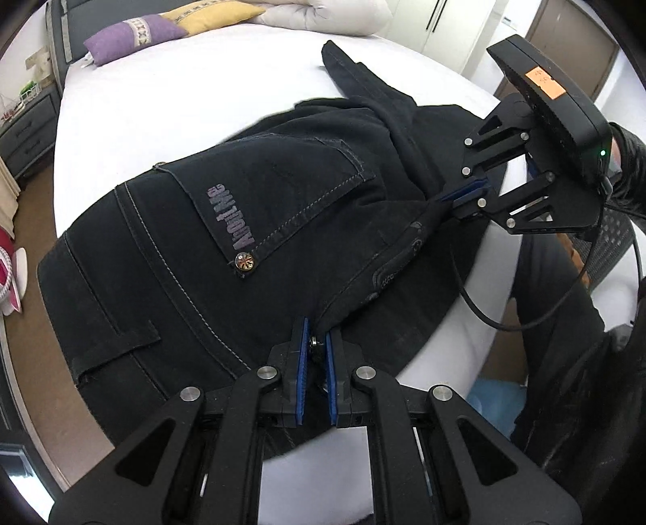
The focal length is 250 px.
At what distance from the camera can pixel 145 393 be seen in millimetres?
90

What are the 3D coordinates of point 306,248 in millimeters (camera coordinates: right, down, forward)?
(-7, -7, 144)

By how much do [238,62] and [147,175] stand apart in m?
0.439

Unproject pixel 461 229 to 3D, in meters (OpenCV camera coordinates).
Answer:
(0.129, -0.029, 0.201)

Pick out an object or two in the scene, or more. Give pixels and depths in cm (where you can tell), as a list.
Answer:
- white bed (161, 93): 27.8 cm
- grey nightstand (24, 125)
- rolled duvet (323, 15)
- purple pillow (133, 36)
- yellow pillow (213, 14)

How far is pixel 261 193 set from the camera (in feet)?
0.484

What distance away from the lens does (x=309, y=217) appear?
15.1 centimetres

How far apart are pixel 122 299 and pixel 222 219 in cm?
7.3

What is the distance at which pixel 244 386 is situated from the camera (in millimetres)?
71

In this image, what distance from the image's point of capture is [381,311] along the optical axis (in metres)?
0.155

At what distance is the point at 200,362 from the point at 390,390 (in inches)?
3.56

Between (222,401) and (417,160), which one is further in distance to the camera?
(417,160)

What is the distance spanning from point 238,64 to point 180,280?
48.3 centimetres

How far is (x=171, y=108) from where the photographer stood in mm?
249

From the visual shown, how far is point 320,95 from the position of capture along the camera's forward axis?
0.318m

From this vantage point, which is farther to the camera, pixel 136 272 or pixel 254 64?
pixel 254 64

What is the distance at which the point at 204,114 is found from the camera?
0.808ft

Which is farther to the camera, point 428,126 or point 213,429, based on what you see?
point 428,126
